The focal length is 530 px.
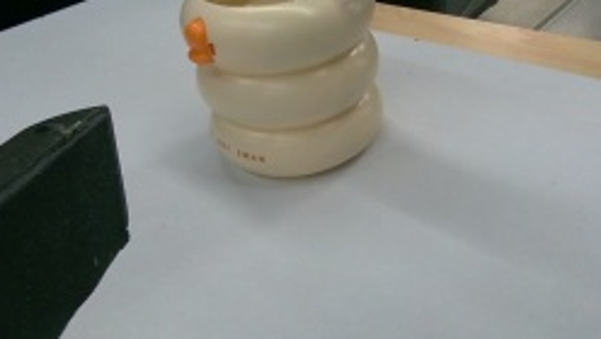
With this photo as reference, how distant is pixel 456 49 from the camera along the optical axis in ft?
1.294

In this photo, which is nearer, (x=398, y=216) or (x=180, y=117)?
(x=398, y=216)

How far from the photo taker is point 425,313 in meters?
0.214

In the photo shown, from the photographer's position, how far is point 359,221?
26.2 centimetres

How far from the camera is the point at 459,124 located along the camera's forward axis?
1.038 feet

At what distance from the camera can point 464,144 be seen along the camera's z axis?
299mm

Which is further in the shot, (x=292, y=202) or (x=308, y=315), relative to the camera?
(x=292, y=202)

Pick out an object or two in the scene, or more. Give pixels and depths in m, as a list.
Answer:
- cup (282, 64): 0.251 m

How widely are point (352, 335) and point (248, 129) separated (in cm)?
12.2

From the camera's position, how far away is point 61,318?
0.257 feet

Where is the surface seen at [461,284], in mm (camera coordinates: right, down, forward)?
(69, 49, 222)

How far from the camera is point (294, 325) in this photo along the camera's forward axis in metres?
0.221

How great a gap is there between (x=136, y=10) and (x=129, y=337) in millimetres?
429

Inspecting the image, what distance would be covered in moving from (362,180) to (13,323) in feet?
0.757

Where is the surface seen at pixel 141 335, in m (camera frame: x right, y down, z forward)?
(-0.065, 0.069, 0.230)

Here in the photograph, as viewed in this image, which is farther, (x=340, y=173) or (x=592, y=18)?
(x=592, y=18)

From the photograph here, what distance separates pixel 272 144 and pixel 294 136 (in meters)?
0.012

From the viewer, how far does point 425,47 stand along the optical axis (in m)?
0.407
